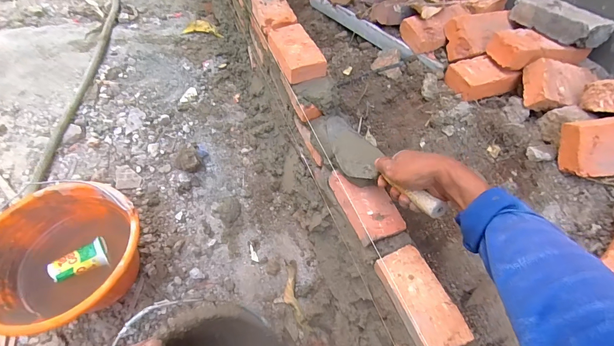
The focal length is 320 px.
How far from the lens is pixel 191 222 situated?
71.8cm

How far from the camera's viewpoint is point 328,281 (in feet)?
2.08

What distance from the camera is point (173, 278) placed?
660 mm

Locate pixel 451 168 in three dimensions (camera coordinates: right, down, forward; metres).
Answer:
(0.177, -0.005, 0.385)

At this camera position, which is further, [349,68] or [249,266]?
[349,68]

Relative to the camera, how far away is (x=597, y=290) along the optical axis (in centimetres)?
24.9

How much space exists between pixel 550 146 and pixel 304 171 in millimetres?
456

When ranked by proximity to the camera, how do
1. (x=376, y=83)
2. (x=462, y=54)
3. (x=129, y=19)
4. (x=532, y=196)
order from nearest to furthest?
(x=532, y=196) < (x=462, y=54) < (x=376, y=83) < (x=129, y=19)

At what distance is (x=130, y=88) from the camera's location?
2.953ft

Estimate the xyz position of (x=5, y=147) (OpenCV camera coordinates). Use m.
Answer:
(-0.746, -0.062, 0.782)

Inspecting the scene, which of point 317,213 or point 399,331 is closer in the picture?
point 399,331

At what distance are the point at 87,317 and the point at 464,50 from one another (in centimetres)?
91.0

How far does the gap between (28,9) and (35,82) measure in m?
0.51

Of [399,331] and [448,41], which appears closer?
[399,331]

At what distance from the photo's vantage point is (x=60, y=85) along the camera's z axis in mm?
890

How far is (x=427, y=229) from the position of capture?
1.955 ft

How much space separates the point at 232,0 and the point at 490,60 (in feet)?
2.41

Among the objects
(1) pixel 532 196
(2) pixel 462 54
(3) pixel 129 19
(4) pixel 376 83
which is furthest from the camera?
(3) pixel 129 19

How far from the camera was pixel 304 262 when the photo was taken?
0.67 metres

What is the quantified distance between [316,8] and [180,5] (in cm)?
63.2

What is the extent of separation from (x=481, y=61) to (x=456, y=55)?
0.05m

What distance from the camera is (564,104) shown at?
0.54m

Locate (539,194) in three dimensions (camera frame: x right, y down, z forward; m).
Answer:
(0.374, 0.034, 0.508)
